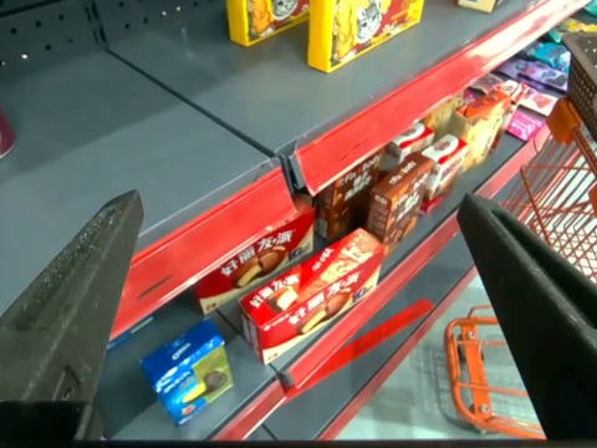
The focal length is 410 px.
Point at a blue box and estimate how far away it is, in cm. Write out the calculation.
Pixel: (187, 367)
Endpoints: (158, 394), (224, 352)
Size in the image = sqrt((224 - 158)**2 + (394 - 352)**2) = 78 px
Physical size ~ 9.0 cm
Depth = focal length * physical size / size in the image = 410 * 9.0 / 78 = 47.3 cm
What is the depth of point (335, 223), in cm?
74.2
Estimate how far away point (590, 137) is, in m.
0.499
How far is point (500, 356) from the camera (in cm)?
103.9
